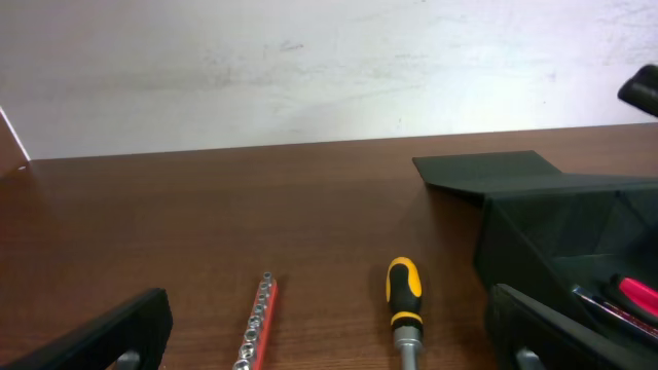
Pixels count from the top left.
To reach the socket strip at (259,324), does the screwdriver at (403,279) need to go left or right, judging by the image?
left
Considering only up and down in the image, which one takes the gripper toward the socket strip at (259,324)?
down
